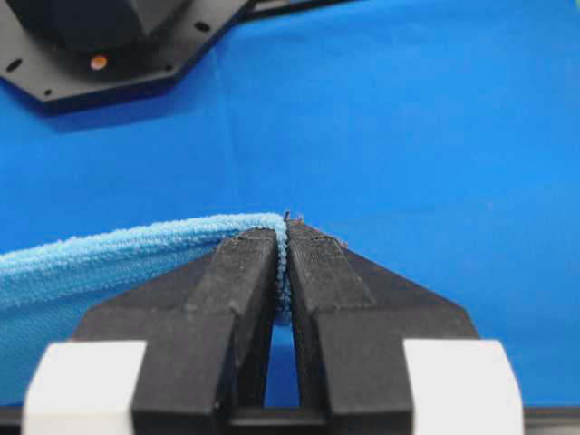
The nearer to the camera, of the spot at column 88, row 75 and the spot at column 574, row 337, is the spot at column 574, row 337.
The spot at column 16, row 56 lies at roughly 304 millimetres from the camera.
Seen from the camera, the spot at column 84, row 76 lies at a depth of 293 millimetres.
